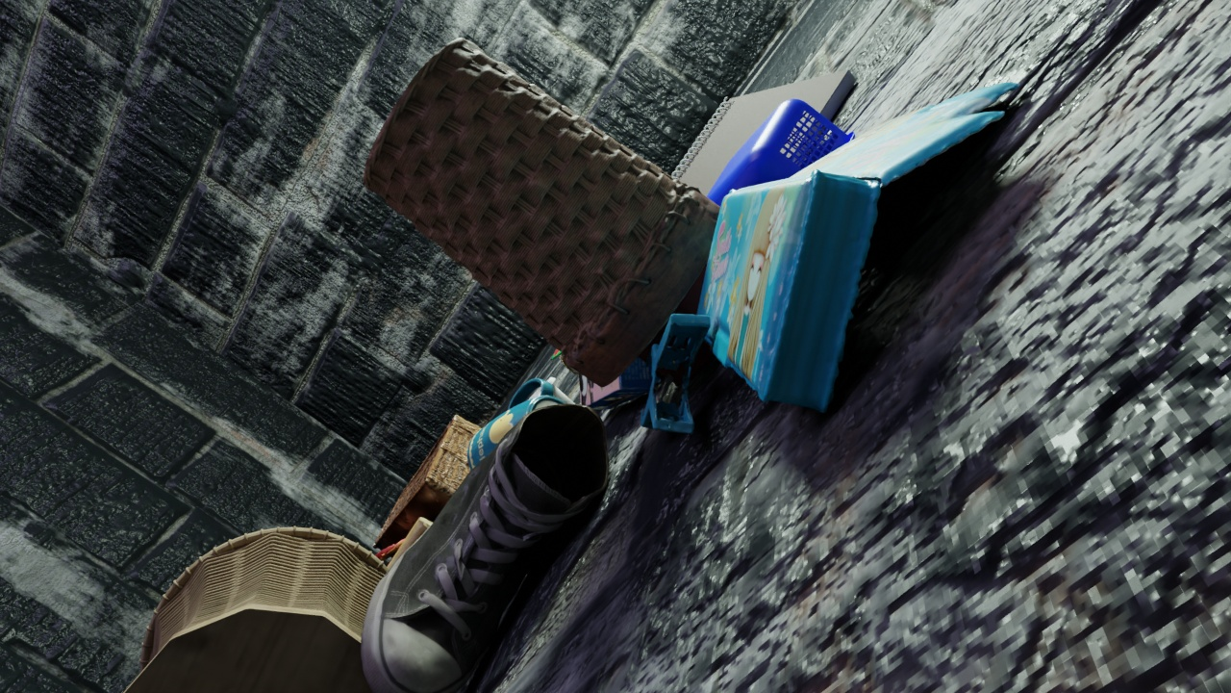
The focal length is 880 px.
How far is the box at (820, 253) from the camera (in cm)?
43.8
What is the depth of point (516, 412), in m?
0.876
